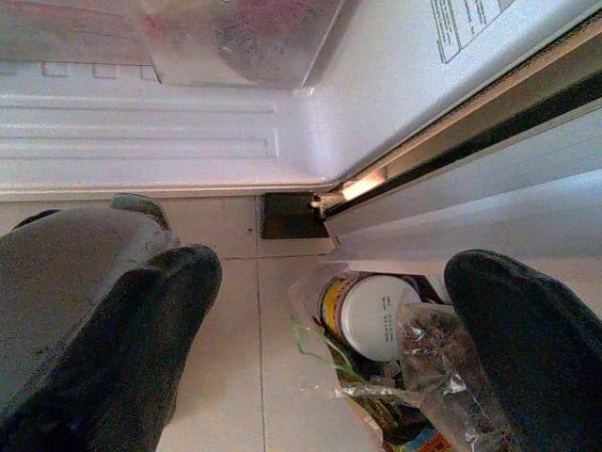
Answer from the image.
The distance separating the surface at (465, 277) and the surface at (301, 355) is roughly 20.2 inches.
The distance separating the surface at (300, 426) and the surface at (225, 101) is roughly 18.3 inches.
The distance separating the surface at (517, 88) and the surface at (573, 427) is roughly 5.1 inches.
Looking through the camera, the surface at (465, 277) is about 3.8 inches away.
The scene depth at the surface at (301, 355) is 22.5 inches.
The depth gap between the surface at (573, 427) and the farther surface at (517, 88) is 3.4 inches.
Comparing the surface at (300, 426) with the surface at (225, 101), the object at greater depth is the surface at (300, 426).
